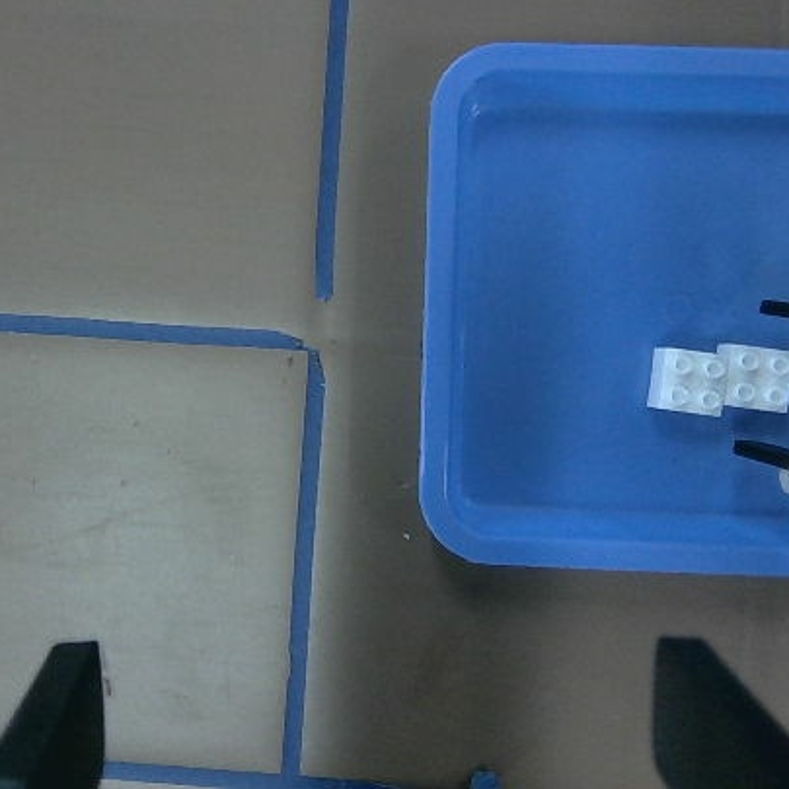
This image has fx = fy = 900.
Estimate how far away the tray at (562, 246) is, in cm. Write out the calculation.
Actual size: about 26.5 cm
Edge pixels: (673, 572), (688, 48)
Apparent size = sqrt((688 - 673)^2 + (572 - 48)^2) = 524 px
Depth = focal length * actual size / apparent size = 900 * 26.5 / 524 = 45.5 cm
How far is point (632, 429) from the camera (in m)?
0.49
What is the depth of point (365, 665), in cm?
49.1
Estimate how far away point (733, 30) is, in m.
0.49
